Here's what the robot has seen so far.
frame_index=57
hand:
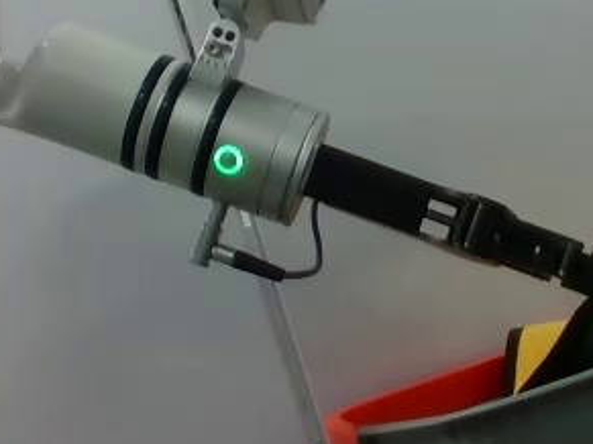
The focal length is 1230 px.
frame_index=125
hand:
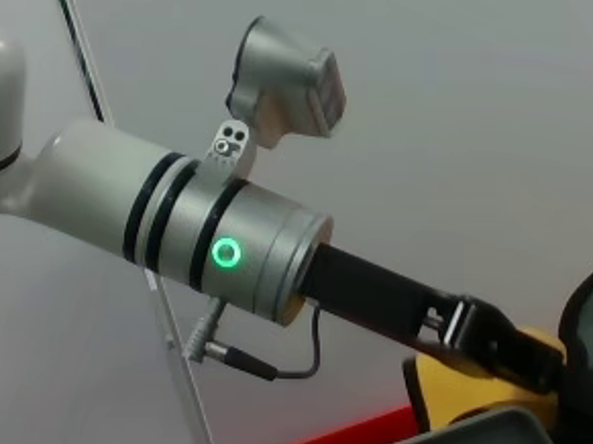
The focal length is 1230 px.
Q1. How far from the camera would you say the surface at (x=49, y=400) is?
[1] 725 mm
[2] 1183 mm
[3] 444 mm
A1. [1]

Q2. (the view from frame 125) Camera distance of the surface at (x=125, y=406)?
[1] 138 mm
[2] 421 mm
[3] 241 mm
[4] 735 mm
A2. [4]

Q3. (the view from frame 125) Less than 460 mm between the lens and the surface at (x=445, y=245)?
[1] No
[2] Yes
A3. [1]

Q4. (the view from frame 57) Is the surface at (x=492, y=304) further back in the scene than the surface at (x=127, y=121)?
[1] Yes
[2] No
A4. [1]

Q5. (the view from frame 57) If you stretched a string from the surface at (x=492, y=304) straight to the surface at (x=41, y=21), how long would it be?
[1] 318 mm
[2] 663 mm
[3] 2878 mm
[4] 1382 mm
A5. [1]

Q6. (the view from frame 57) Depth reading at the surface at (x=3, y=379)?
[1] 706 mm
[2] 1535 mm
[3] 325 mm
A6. [1]

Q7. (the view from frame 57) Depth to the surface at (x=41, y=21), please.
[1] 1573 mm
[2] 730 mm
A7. [2]

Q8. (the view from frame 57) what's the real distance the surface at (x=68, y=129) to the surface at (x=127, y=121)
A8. 27 mm.

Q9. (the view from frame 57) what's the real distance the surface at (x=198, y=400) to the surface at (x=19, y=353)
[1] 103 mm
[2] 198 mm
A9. [1]

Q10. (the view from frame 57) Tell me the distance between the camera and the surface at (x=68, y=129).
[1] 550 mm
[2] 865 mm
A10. [1]

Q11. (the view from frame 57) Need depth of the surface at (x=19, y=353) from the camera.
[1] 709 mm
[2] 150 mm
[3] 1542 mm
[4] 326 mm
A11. [1]

